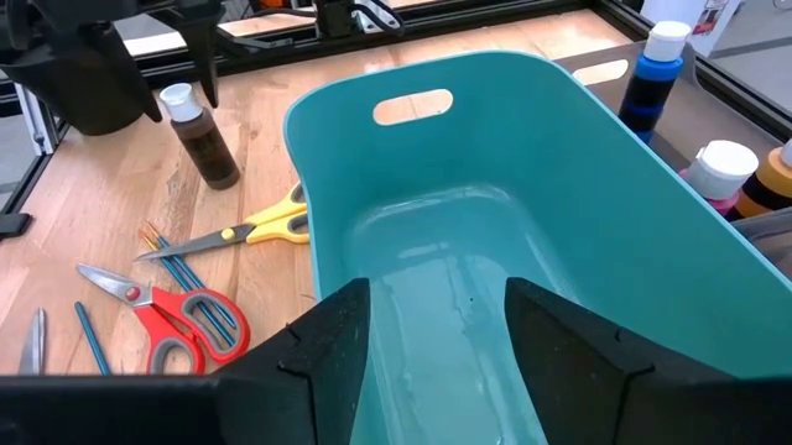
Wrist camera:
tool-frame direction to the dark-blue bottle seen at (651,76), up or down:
up
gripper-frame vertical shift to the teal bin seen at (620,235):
1.3 inches down
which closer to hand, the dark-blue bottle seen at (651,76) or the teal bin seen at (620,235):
teal bin
